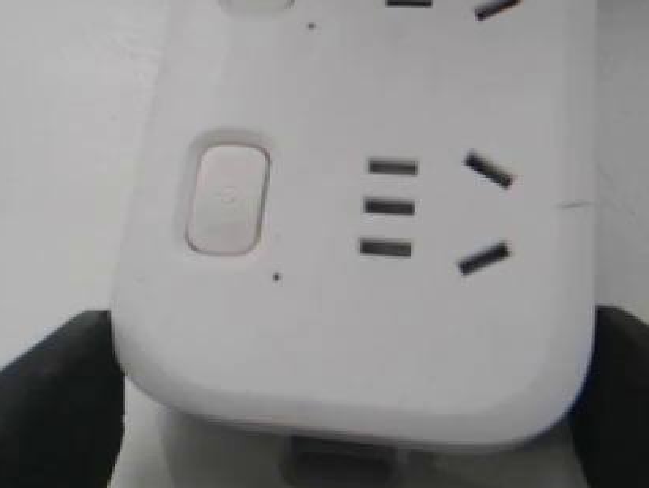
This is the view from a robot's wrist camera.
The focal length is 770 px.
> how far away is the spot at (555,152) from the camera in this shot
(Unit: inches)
4.5
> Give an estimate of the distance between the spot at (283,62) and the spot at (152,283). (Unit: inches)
1.6
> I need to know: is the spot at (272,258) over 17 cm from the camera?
no
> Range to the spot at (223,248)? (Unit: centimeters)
11.6
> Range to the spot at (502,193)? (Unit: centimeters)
11.3
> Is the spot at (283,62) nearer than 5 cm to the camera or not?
no
